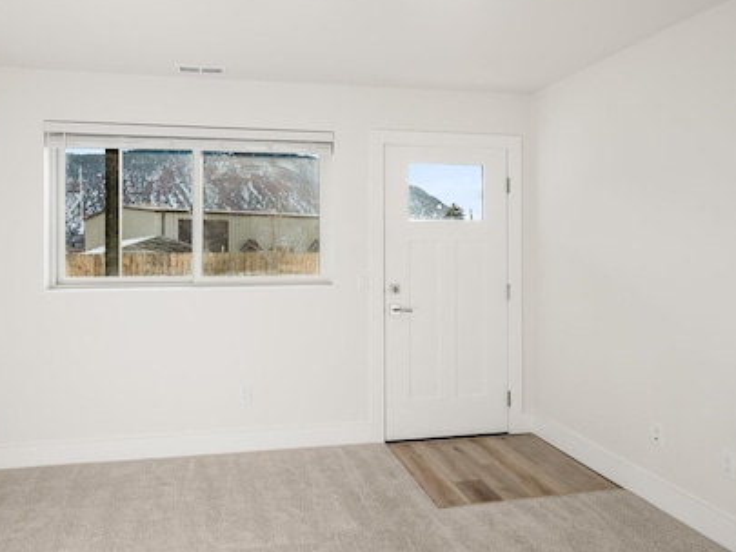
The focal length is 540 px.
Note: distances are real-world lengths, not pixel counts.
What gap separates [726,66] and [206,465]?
3.50m

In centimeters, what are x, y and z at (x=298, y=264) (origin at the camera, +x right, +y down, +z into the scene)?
(-50, -9, 381)

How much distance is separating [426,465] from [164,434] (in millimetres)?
1684

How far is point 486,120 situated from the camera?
393cm

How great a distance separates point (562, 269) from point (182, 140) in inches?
107

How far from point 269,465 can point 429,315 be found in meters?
1.48

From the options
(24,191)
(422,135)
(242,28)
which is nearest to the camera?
(242,28)

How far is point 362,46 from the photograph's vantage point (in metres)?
2.90

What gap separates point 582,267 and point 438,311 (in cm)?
98

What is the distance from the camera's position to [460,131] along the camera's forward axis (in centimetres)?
388

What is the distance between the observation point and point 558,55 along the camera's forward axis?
3.17m

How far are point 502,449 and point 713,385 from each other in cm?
145

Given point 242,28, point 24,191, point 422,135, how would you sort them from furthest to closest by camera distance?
1. point 422,135
2. point 24,191
3. point 242,28

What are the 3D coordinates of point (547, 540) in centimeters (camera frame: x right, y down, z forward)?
(83, 122, 265)

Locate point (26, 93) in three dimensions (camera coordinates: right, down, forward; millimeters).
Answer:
(-2119, -1132, 3111)

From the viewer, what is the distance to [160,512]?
2761 millimetres

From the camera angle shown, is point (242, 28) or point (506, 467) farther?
point (506, 467)

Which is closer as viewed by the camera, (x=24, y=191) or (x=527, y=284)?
(x=24, y=191)

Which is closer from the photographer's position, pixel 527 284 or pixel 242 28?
pixel 242 28

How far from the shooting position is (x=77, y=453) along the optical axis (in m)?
3.31

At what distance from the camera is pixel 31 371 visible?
3224mm

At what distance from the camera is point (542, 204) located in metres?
3.95

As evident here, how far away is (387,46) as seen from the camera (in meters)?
2.91
